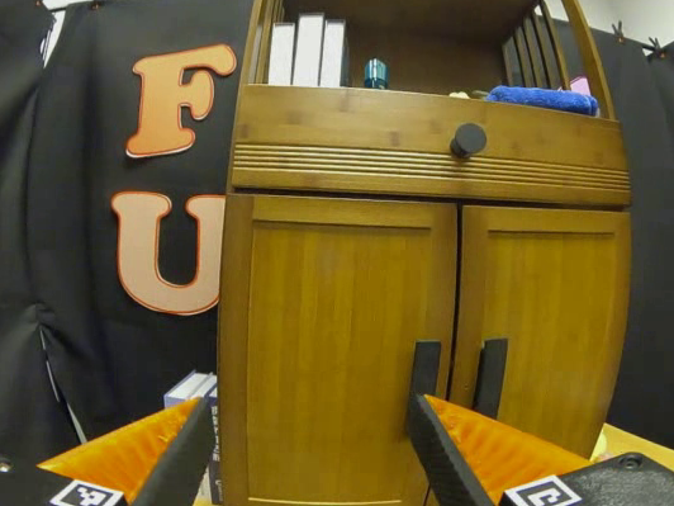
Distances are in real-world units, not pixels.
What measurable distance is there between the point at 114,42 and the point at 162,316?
0.87 m

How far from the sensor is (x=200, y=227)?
2.920 feet

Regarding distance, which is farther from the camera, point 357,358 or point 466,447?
point 357,358

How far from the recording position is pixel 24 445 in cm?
67.4

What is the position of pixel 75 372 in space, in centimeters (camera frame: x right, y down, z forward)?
(-69.9, 39.6, 90.0)

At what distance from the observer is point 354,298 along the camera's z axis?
0.47 m

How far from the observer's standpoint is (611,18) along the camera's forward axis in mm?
1539

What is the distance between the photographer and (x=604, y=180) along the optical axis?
0.48m

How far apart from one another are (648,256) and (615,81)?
1.930ft

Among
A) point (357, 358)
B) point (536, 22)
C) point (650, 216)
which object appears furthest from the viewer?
point (650, 216)

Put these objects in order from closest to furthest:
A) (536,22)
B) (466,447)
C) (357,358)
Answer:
(466,447) < (357,358) < (536,22)

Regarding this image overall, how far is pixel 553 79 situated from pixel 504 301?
1.816 ft

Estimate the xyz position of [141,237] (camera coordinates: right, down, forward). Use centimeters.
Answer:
(-46.6, -3.1, 88.8)

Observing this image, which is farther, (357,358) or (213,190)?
(213,190)

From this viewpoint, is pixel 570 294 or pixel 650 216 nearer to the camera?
pixel 570 294

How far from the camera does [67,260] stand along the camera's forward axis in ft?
2.87

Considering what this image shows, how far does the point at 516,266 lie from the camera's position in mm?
480

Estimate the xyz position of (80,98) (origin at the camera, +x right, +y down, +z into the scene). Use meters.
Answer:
(-0.691, -0.452, 0.855)

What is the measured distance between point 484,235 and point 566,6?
0.59 m

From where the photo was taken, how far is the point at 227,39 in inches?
34.85

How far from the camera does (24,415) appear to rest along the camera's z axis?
707 millimetres

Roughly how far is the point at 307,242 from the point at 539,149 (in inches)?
13.41

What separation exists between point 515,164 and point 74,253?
99.8cm
